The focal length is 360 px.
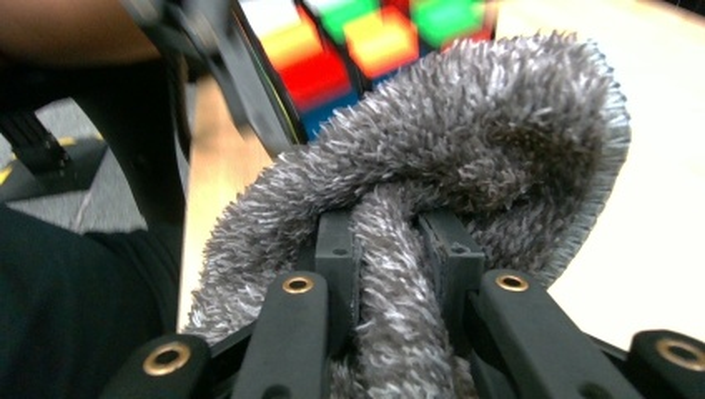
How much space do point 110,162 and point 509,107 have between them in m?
1.550

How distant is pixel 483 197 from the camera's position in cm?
8.8

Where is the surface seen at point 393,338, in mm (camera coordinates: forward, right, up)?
(70, 8, -27)

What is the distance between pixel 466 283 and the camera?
0.239ft

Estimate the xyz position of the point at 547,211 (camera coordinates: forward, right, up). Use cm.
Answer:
(8.9, 4.9, -0.3)

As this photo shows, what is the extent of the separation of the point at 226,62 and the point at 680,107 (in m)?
0.387

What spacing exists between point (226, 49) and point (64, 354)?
186mm

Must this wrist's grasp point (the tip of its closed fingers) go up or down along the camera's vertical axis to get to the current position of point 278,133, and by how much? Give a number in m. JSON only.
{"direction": "up", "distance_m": 0.029}

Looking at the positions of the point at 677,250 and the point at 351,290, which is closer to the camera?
the point at 351,290

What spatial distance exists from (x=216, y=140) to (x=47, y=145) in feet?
4.319

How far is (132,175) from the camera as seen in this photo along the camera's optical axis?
438mm

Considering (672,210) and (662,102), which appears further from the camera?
(662,102)

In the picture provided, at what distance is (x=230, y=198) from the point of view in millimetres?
256

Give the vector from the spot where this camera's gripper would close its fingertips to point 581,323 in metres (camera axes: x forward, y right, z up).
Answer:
(0.071, 0.109, -0.055)

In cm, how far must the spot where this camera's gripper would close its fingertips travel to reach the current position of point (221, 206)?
16.9

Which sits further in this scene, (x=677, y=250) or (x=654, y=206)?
(x=654, y=206)

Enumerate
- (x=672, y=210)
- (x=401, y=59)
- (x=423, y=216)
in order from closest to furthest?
(x=423, y=216)
(x=401, y=59)
(x=672, y=210)

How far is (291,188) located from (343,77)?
0.049 meters

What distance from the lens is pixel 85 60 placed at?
11.43 inches

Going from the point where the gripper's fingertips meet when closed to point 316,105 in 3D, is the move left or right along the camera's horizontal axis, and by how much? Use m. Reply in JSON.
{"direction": "left", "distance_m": 0.020}

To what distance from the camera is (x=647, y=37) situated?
0.408 metres

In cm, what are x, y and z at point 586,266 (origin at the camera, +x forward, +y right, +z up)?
(20.6, 13.5, -3.8)

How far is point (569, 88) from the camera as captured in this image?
0.245ft

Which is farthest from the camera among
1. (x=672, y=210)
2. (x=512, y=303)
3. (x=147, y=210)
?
(x=147, y=210)

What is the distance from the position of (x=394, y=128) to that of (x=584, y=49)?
0.143 feet

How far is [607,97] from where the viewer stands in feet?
0.247

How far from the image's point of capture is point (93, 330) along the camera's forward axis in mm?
207
